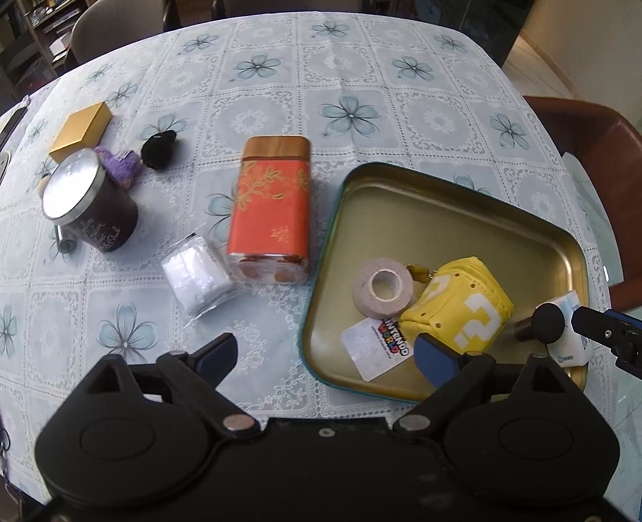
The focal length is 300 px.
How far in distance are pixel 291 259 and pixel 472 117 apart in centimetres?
34.9

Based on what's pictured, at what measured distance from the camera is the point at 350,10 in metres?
0.762

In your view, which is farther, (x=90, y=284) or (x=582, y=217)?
(x=582, y=217)

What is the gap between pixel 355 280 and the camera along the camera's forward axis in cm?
24.6

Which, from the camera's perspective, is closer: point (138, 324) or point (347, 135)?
point (138, 324)

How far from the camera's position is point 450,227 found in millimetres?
289

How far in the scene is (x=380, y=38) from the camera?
425mm

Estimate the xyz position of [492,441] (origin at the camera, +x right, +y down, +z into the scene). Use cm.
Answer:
(3.5, 3.7, 4.8)

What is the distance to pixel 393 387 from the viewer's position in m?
0.238

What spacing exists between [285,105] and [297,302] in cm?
25.3

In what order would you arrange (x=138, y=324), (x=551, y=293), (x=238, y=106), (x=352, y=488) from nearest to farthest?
(x=352, y=488), (x=138, y=324), (x=551, y=293), (x=238, y=106)

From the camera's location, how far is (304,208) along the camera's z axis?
0.739 feet

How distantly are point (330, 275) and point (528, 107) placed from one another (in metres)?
0.479

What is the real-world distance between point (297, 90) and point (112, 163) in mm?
257

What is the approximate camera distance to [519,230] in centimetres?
29.2

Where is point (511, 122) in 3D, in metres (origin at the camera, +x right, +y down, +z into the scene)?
(0.290, -0.226, 0.371)

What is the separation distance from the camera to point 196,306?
23.4cm
